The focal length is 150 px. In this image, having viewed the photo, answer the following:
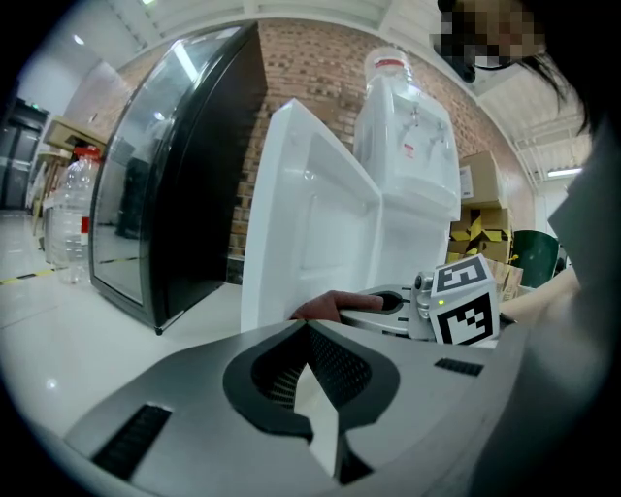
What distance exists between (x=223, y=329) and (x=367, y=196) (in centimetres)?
46.4

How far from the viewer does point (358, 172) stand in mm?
204

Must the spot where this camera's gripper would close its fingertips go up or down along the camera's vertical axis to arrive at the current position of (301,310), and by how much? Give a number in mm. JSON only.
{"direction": "down", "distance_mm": 31}

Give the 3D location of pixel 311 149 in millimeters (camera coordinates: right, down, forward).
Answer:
(1, -110, 146)

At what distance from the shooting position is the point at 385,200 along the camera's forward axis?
12.66 inches

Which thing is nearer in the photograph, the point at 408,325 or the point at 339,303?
the point at 408,325

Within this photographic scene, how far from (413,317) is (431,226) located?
0.394 meters

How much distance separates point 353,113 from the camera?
652mm

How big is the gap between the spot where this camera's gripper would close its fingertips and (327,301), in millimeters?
90

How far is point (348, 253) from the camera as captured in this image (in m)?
0.299

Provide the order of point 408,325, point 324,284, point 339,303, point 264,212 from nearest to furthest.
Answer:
point 264,212 < point 408,325 < point 339,303 < point 324,284

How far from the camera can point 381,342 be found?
0.069 metres

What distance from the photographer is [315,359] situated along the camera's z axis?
8.9 cm

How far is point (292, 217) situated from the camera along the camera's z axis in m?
0.121

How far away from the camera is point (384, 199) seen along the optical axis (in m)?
0.320

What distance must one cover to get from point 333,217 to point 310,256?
0.078 m

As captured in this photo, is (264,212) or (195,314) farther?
(195,314)

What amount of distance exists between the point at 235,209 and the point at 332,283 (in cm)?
56.3

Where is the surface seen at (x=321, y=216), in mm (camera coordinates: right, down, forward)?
(16, -44, 208)

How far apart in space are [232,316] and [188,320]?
12.2cm

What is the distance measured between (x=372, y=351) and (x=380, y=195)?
0.317 m

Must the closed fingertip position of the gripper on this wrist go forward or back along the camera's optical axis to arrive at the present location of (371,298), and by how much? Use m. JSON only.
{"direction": "forward", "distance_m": 0.078}

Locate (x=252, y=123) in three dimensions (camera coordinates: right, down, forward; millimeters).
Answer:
(-279, -595, 554)

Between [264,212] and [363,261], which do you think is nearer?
[264,212]

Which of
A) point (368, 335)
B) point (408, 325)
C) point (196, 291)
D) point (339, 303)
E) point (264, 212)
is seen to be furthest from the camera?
point (196, 291)

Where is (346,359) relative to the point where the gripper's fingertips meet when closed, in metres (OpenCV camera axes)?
(0.011, 0.006, -0.046)

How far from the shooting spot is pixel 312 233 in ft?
0.652
